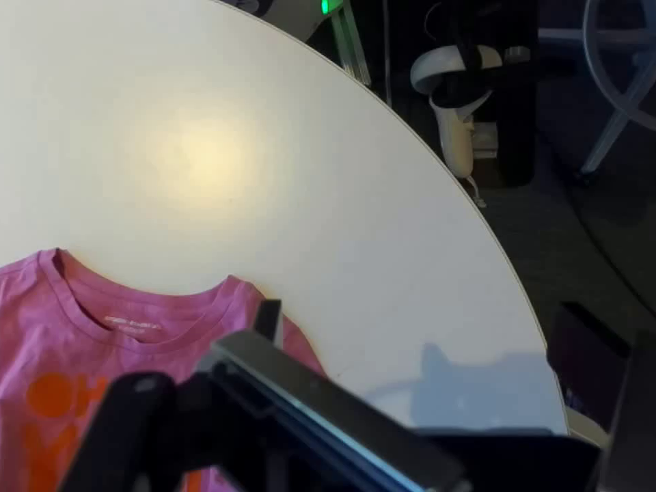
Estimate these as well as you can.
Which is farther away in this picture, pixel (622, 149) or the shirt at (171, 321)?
pixel (622, 149)
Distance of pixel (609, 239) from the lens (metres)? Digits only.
1.647
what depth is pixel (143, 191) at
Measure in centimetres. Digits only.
39.8
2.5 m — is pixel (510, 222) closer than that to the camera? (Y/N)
Y.
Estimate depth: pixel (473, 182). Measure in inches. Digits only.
24.6
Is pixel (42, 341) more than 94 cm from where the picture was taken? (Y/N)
N.
